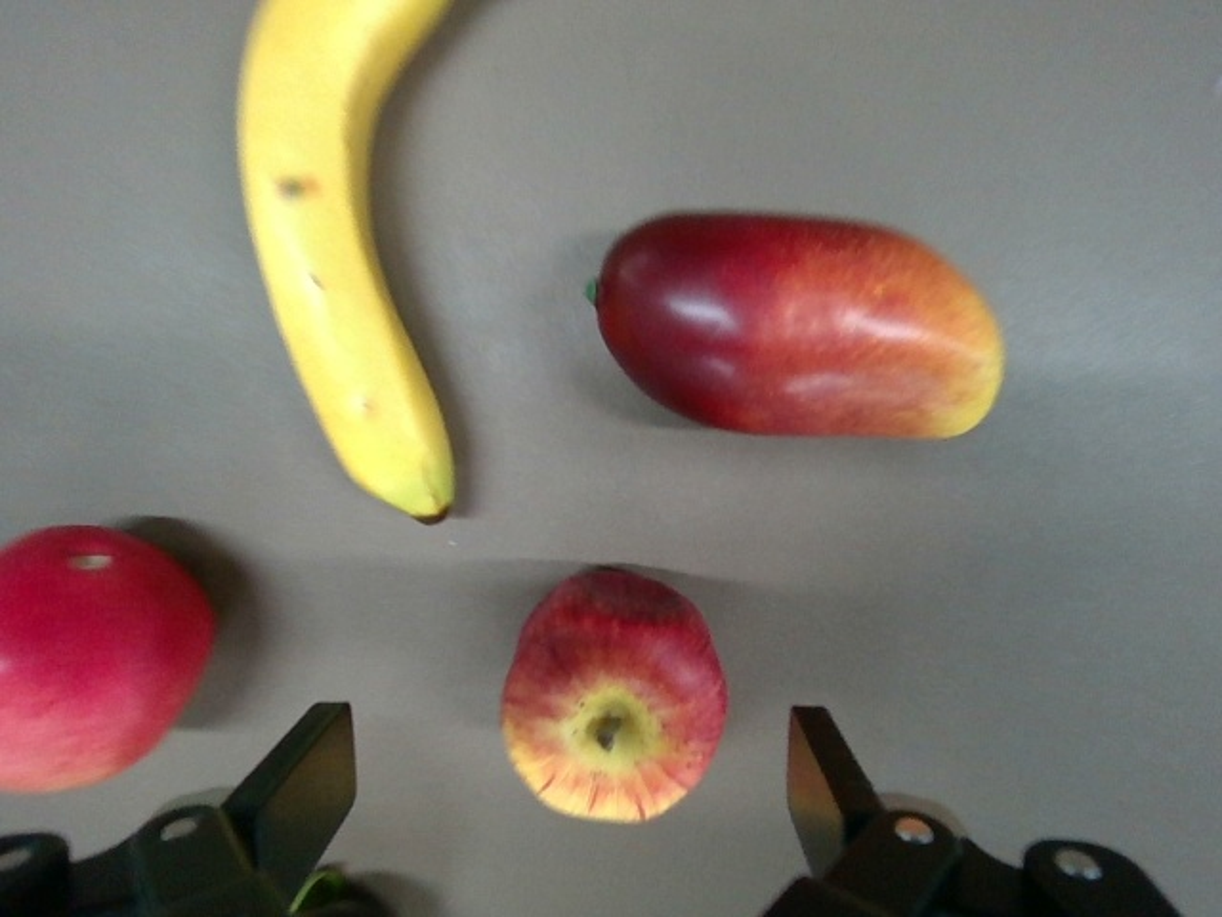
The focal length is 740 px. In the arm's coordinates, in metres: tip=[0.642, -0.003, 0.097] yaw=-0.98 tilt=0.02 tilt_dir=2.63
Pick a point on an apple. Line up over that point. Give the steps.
Apple: at (613, 692)
Going straight down, the gripper lands at: (582, 677)
Offset right in the image ≈ 0.009 m
Offset up in the image ≈ -0.005 m
Image right, in the arm's axes = (cos(yaw), sin(yaw)) = (cos(-0.98), sin(-0.98)) = (0.557, -0.830)
Image up, in the arm's axes = (-sin(yaw), cos(yaw)) = (0.830, 0.557)
Move = offset right × image right + offset up × image up = 0.009 × (0.557, -0.830) + (-0.005) × (0.830, 0.557) = (0.001, -0.010) m
New position = tip + move = (0.642, -0.003) + (0.001, -0.010) = (0.643, -0.013) m
Distance to move = √(0.001² + (-0.010)²) = 0.010 m
Already lined up (within 0.02 m)? 0.010 < 0.02, so yes
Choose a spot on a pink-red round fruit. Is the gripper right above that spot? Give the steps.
Pink-red round fruit: at (86, 660)
Going straight down, the gripper lands at: (582, 677)
Offset right in the image ≈ -0.142 m
Offset up in the image ≈ 0.006 m
Image right, in the arm's axes = (cos(yaw), sin(yaw)) = (cos(-0.98), sin(-0.98)) = (0.557, -0.830)
Image up, in the arm's axes = (-sin(yaw), cos(yaw)) = (0.830, 0.557)
Move = offset right × image right + offset up × image up = -0.142 × (0.557, -0.830) + 0.006 × (0.830, 0.557) = (-0.074, 0.121) m
New position = tip + move = (0.642, -0.003) + (-0.074, 0.121) = (0.568, 0.118) m
Distance to move = √((-0.074)² + 0.121²) = 0.142 m
Lined up (within 0.02 m)? 0.142 ≥ 0.02, so no
